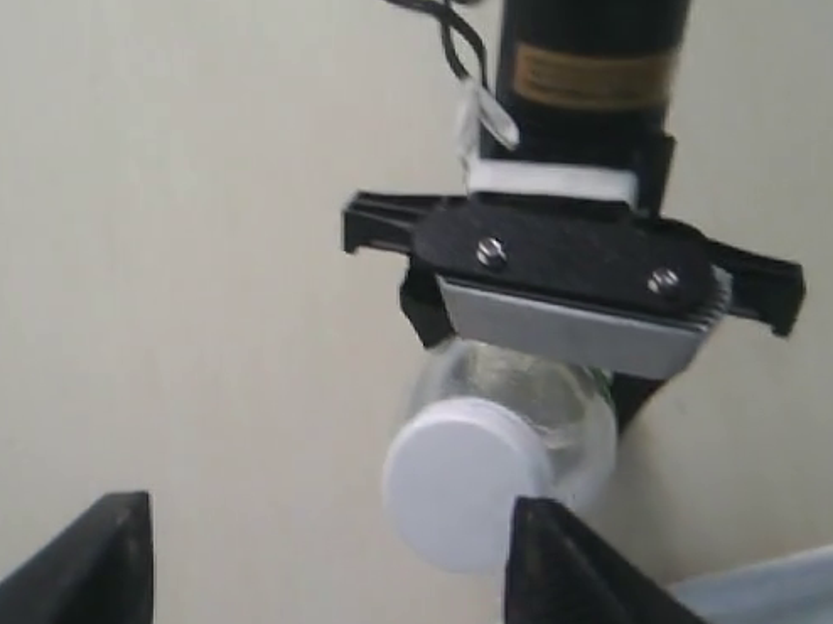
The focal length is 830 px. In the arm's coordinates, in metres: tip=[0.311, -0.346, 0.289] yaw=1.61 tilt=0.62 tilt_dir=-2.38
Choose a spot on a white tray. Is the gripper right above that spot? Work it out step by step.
White tray: at (798, 609)
Going straight down, the gripper lands at: (498, 497)
Error right in the image ≈ 0.075 m
Error up in the image ≈ -0.066 m
Image right, in the arm's axes = (cos(yaw), sin(yaw)) = (cos(1.61), sin(1.61)) = (-0.039, 0.999)
Image up, in the arm's axes = (-sin(yaw), cos(yaw)) = (-0.999, -0.039)
Move = error right × image right + error up × image up = 0.075 × (-0.039, 0.999) + (-0.066) × (-0.999, -0.039) = (0.063, 0.077) m
Target = tip + move = (0.311, -0.346) + (0.063, 0.077) = (0.374, -0.269) m
Length of the move = √(0.063² + 0.077²) = 0.099 m
Lined up (within 0.02 m)? 0.099 ≥ 0.02, so no
